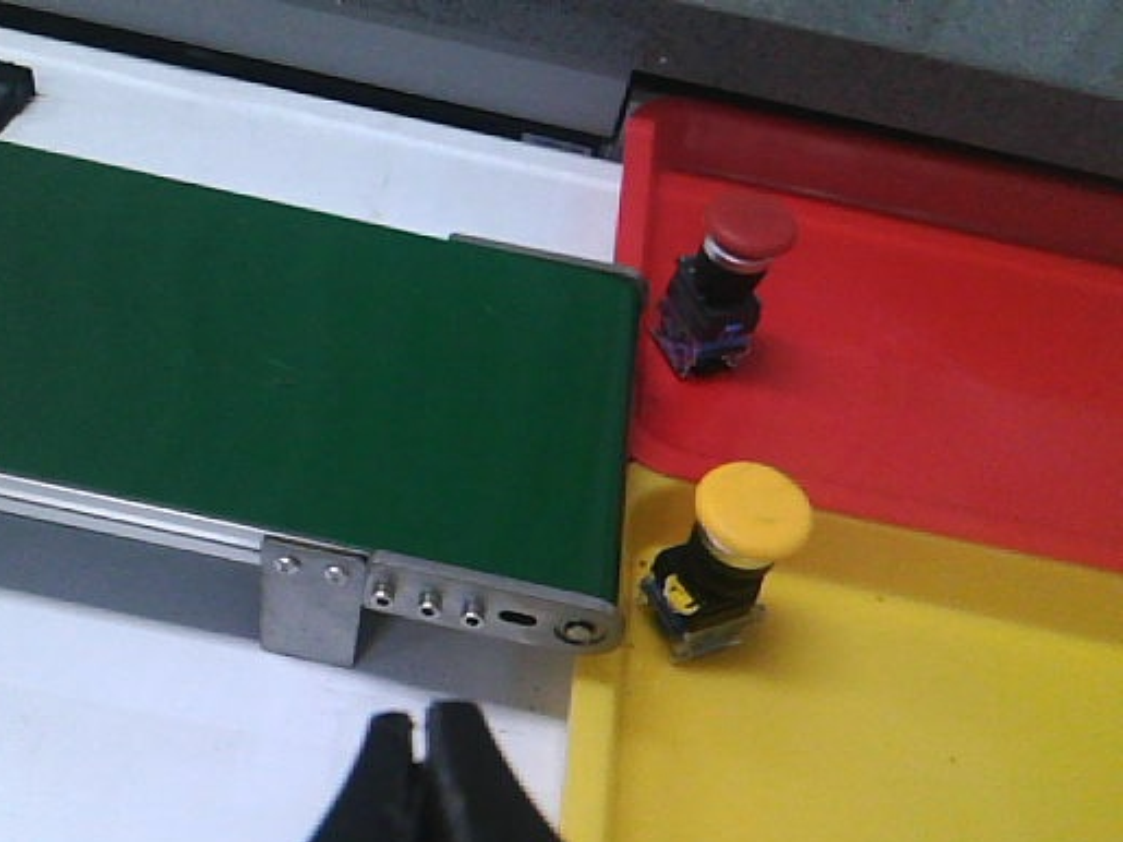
> Sliding the yellow tray at x=858, y=808 straight sideways out of the frame, which way is the longer trip, right or left?
Left
> Mirror this picture across its vertical midline: is the red button at x=753, y=227 now left or right of centre?
Left
> Which half of the frame is the worse place to drop a tool that must not touch the part of the yellow tray at x=858, y=808, right or left?
Right
> Suppose the photo is turned upside down. Does the red button at x=753, y=227 end up nearer the top than the yellow button at x=753, y=511?
No
